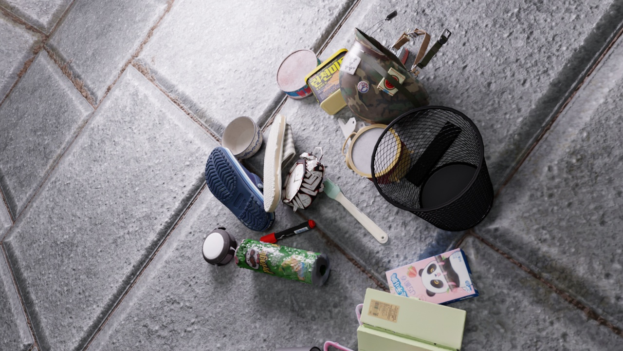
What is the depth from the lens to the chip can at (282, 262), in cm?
100.3
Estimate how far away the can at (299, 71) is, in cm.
119.4
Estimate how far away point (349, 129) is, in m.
1.041
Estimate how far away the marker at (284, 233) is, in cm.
105.3
